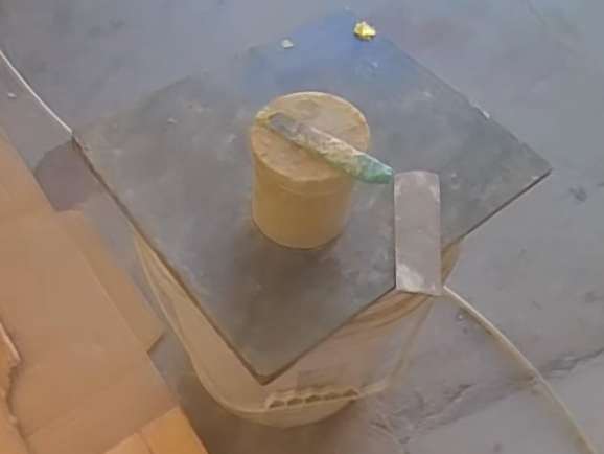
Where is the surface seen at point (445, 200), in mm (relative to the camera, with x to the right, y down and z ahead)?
(123, -23, 537)

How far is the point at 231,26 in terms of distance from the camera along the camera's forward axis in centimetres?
119.6

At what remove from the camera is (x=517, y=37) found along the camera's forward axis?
125.8 cm

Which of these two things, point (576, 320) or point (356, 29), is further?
point (576, 320)

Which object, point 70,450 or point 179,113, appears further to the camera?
point 70,450

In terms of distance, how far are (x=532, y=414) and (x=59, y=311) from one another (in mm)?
647

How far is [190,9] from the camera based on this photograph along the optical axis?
1.206 metres

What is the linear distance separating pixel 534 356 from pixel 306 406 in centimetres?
39.2

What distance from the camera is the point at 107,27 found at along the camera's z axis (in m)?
1.176

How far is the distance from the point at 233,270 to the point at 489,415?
1.673 feet

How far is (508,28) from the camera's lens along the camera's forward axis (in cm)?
125.9

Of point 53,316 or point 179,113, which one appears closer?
point 179,113

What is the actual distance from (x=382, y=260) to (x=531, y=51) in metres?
0.927

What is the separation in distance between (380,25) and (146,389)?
0.821 metres

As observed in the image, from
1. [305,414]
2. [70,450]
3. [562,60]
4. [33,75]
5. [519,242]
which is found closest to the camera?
[305,414]

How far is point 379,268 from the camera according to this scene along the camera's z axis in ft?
1.634

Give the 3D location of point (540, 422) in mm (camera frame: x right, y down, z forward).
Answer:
(312, 255, 820)

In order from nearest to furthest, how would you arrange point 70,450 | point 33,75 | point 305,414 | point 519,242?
point 305,414 → point 70,450 → point 519,242 → point 33,75

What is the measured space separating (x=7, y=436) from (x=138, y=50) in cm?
69.9

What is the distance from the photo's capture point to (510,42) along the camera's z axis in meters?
1.264

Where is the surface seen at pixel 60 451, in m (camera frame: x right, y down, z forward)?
(-0.293, 0.271, 0.759)

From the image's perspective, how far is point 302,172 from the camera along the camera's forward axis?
42.5cm

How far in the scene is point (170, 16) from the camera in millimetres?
1197
